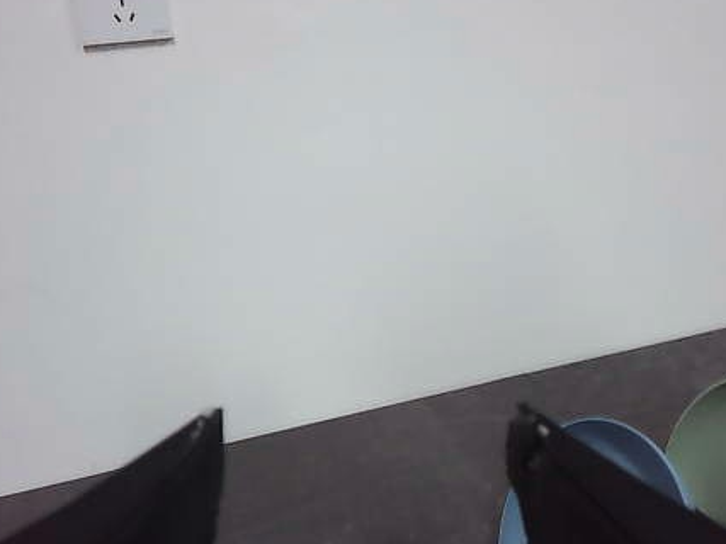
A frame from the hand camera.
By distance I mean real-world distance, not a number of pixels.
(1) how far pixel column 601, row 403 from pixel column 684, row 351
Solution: Just about 18.6cm.
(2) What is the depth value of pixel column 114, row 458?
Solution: It's 89.7cm away.
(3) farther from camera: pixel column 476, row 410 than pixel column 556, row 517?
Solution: Yes.
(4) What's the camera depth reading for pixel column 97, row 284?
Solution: Depth: 82.7cm.
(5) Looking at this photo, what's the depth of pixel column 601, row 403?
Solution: About 93.5cm from the camera.
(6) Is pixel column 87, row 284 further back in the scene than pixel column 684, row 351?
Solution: No.
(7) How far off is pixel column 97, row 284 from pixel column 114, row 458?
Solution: I'd say 21.4cm.
